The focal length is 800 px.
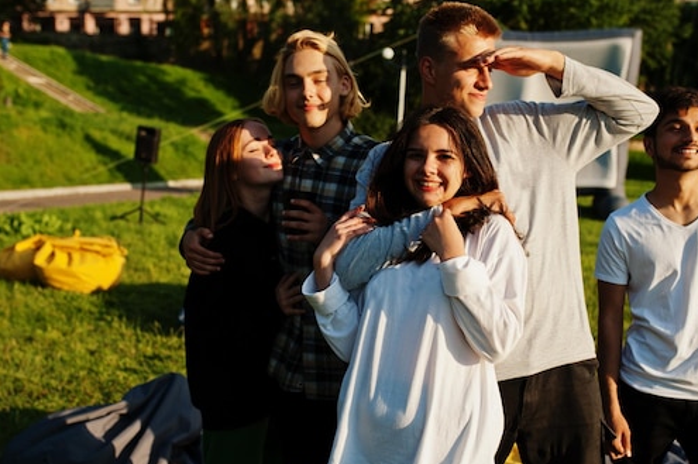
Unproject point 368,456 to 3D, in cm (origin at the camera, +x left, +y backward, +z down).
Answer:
(-5, -200, 56)

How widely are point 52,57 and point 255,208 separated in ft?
99.1

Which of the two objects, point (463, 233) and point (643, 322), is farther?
point (643, 322)

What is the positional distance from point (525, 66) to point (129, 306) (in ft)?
18.9

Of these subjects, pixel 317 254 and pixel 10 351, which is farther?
pixel 10 351

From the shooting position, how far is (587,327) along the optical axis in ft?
7.66

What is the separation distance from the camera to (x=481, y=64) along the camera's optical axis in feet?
7.19

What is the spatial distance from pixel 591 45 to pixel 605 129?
9.81m

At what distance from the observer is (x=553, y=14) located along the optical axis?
29.7m

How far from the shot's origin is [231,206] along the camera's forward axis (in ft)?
8.77

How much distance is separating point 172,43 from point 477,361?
38395 mm

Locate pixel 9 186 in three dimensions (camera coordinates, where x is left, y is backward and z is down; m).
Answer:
(7.26, -17.01, -0.97)

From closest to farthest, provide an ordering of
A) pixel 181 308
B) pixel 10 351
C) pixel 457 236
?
pixel 457 236, pixel 10 351, pixel 181 308

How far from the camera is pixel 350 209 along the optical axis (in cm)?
228

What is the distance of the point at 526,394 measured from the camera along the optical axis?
2.21m

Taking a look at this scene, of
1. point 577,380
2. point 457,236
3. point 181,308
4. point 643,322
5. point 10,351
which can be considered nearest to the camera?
point 457,236

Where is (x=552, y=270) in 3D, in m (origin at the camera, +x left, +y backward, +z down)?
(-0.56, -2.24, 0.11)

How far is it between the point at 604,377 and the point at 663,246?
474 millimetres

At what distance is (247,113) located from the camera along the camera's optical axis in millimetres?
33096

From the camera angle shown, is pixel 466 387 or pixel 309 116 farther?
pixel 309 116

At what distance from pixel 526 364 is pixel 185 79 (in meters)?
33.0

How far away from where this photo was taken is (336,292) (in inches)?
79.2

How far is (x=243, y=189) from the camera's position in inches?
105
